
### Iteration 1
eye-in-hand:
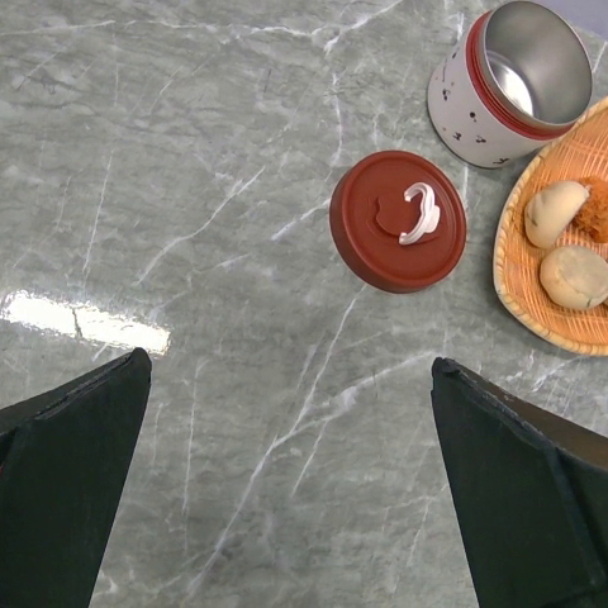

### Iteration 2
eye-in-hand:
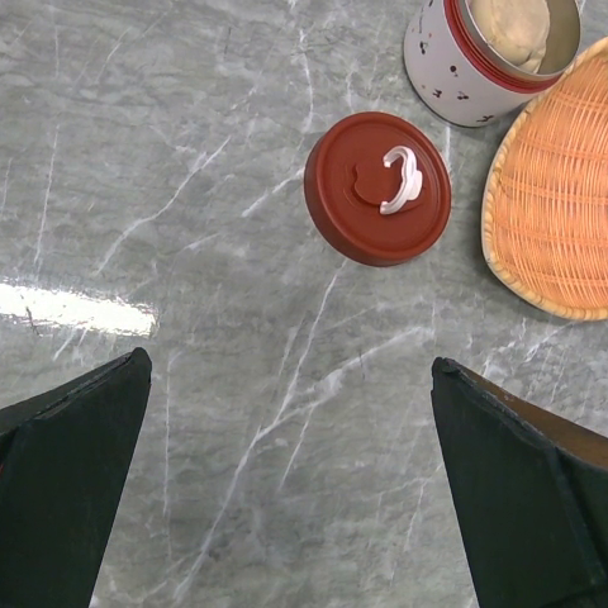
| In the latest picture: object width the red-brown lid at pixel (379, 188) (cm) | 11.2 |
